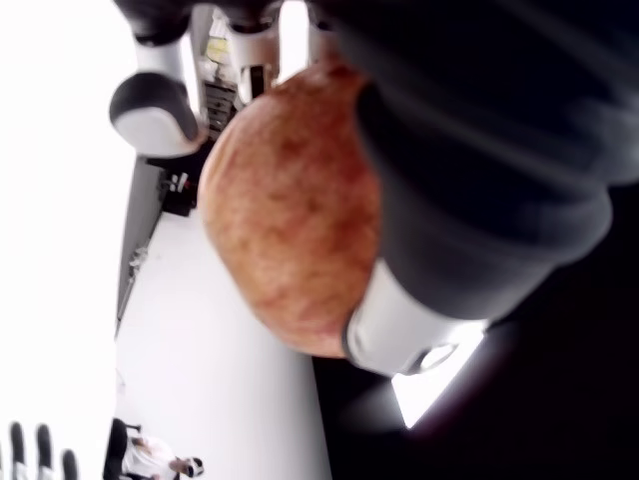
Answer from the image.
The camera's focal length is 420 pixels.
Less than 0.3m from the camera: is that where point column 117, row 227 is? No
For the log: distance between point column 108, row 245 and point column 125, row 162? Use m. About 0.128m apart.
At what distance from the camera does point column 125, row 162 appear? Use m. About 0.533m.
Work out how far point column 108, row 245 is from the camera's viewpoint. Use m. Looks like 0.564m.
